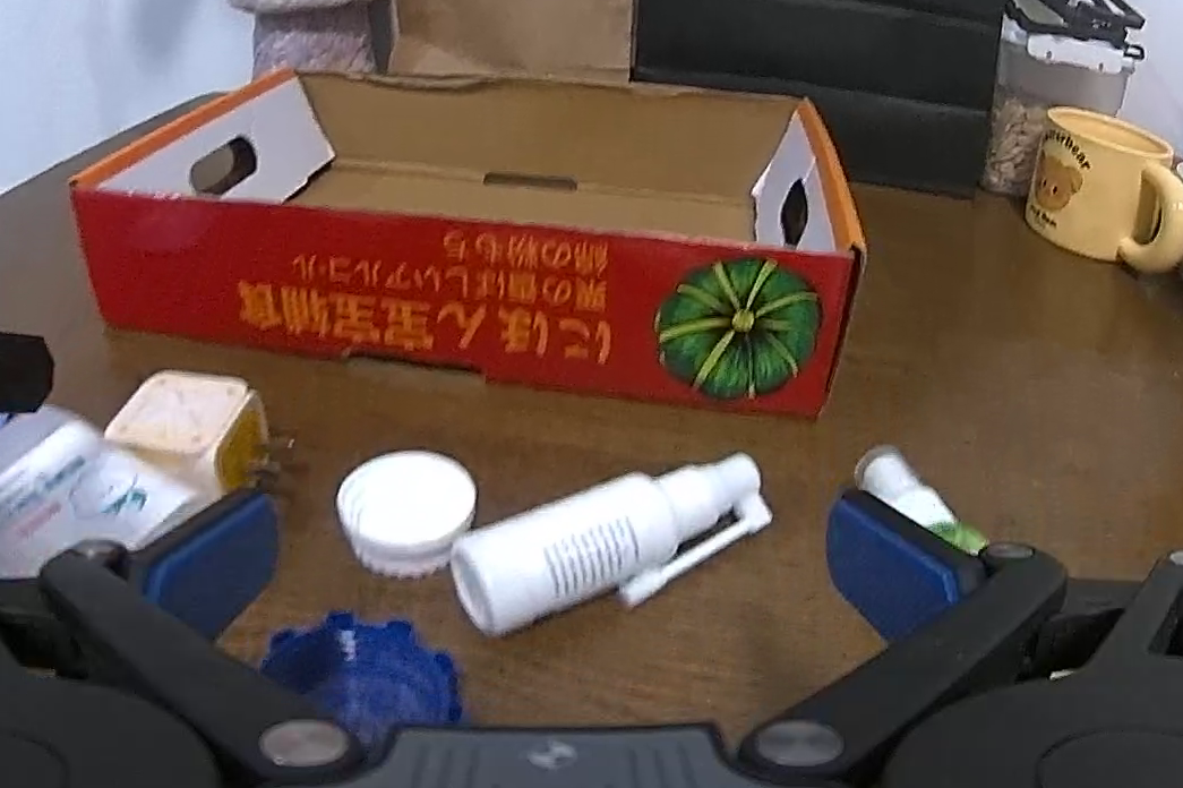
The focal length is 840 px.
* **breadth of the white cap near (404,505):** 1.6 inches.
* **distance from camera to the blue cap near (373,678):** 7.0 inches.
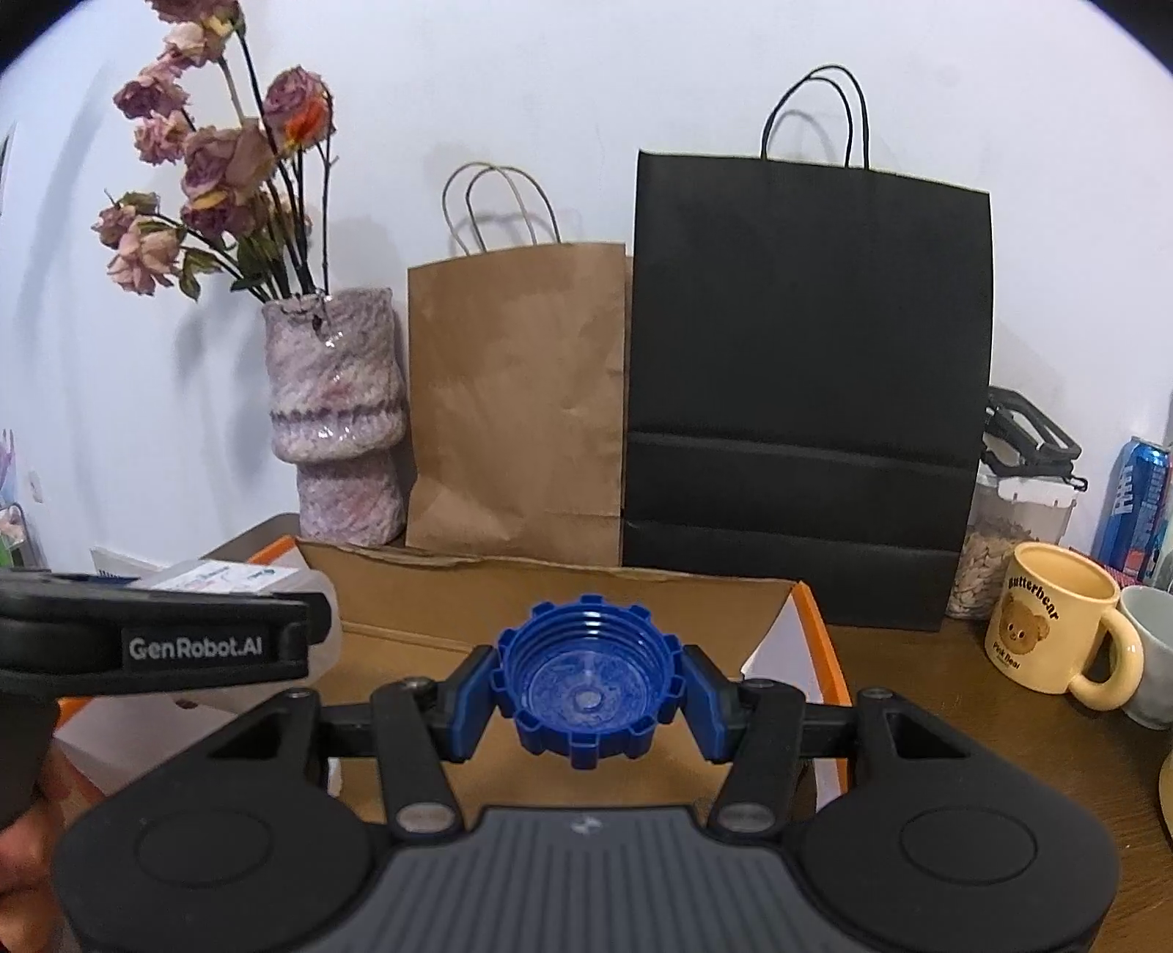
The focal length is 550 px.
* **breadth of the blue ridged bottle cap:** 1.8 inches.
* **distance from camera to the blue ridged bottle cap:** 5.6 inches.
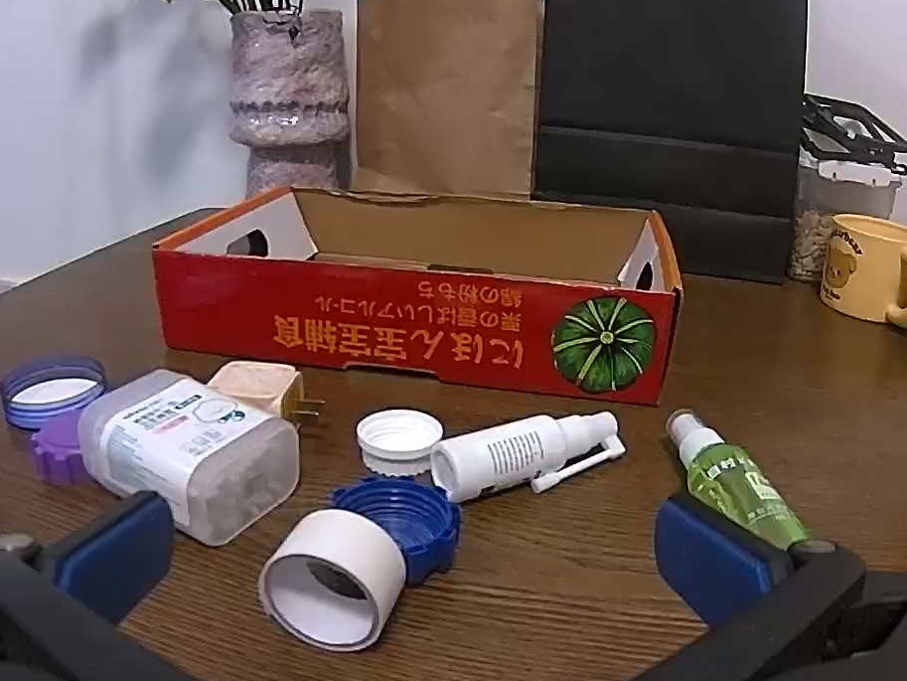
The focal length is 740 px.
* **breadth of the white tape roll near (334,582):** 1.6 inches.
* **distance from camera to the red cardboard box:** 15.9 inches.
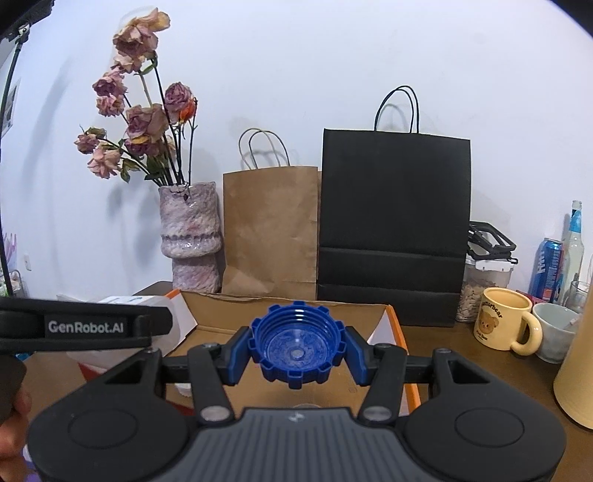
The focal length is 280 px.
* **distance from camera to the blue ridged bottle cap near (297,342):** 5.6 inches.
